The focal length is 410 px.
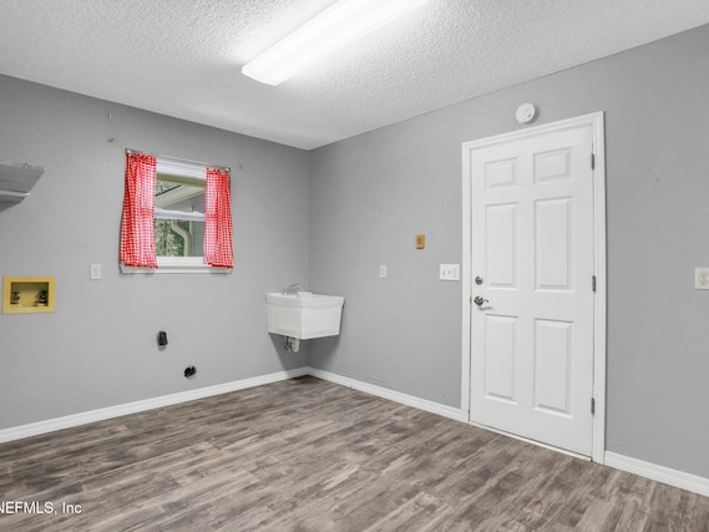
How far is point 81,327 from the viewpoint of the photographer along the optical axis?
10.1 ft

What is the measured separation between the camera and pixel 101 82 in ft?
9.50

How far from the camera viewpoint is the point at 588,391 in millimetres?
2656

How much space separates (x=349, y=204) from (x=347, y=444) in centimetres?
230

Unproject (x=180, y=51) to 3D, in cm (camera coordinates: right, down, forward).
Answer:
(-108, -132, 251)

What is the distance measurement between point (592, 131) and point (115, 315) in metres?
3.68

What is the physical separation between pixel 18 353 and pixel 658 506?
398 cm

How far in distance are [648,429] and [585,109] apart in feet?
6.50

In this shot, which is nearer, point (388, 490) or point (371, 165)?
point (388, 490)

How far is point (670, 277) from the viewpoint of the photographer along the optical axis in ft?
7.82

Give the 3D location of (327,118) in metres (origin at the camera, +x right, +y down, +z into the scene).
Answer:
(-0.25, -1.31, 3.67)

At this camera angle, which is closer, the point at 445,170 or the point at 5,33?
the point at 5,33

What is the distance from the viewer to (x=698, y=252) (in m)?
2.30

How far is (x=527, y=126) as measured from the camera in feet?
9.64

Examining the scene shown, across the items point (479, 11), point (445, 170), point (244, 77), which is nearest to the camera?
point (479, 11)

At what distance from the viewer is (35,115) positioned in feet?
9.45

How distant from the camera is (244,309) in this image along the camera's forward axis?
405 cm

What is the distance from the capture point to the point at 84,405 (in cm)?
307

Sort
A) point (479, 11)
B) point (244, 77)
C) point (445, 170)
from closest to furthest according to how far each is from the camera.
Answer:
1. point (479, 11)
2. point (244, 77)
3. point (445, 170)

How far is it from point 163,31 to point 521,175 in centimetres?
245

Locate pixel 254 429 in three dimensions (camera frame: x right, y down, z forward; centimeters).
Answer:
(-74, 120, 303)

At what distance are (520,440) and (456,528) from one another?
3.94 ft

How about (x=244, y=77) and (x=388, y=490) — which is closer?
(x=388, y=490)
